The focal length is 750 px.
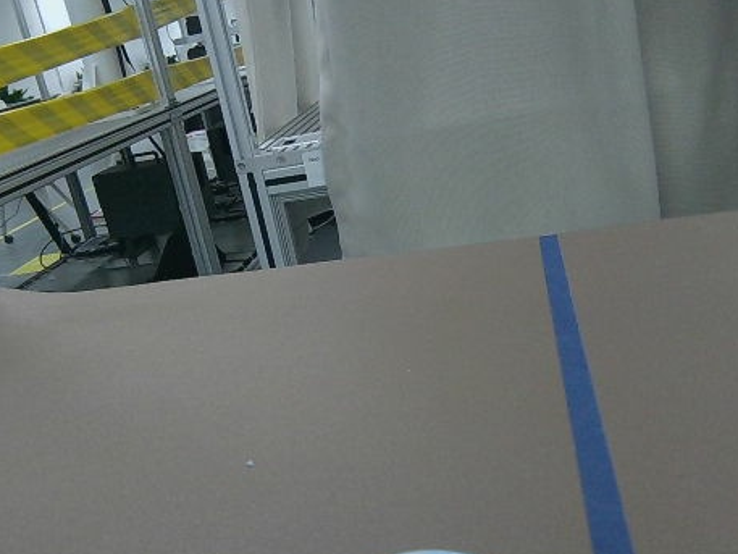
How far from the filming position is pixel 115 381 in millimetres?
379

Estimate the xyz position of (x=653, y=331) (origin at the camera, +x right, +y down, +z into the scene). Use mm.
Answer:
(119, 23, 321)

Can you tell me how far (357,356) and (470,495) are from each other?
12.1 cm

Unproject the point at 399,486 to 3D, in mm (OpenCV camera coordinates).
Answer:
(10, 71, 255)

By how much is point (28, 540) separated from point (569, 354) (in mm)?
221

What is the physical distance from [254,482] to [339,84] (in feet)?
2.564

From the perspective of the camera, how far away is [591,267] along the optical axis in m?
0.397

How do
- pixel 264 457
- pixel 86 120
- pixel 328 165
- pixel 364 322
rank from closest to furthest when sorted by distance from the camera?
pixel 264 457
pixel 364 322
pixel 328 165
pixel 86 120

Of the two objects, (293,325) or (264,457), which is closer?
(264,457)

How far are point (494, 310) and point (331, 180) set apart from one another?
71.5 cm

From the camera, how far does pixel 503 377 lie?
0.309 metres

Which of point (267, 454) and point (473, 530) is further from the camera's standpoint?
point (267, 454)

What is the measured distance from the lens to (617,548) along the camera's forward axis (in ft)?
0.691

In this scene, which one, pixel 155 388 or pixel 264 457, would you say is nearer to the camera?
pixel 264 457

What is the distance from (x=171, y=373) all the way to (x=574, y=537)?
223mm

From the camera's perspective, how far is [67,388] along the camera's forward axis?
1.250ft

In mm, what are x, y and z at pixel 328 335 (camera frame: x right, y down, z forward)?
(-21, 30, 383)

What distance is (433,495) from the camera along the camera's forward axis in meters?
0.248

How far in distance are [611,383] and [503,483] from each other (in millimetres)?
70

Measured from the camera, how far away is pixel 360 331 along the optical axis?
379 millimetres

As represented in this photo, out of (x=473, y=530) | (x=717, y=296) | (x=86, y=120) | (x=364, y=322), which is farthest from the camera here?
(x=86, y=120)

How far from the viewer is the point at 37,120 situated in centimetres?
179.6

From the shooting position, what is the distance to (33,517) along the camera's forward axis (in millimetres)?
279
